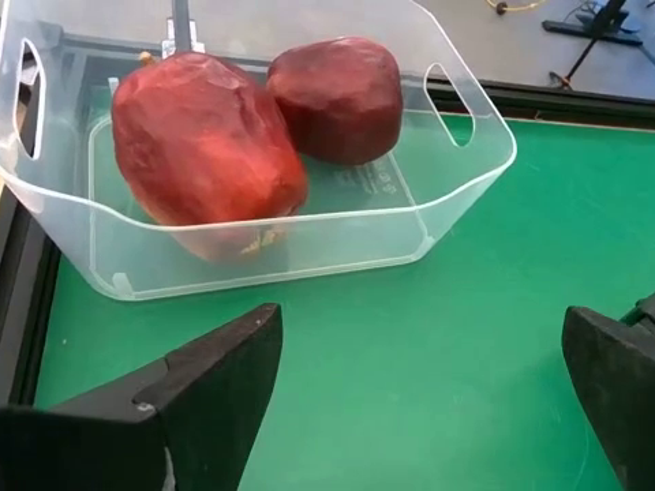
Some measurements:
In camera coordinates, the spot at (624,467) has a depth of 7.5 centimeters.
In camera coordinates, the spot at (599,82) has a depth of 262.5 centimeters.
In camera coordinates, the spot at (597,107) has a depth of 37.1 centimeters.
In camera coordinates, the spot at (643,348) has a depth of 7.2 centimeters.
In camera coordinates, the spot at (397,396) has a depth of 20.3 centimeters.
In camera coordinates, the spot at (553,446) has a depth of 20.2 centimeters.
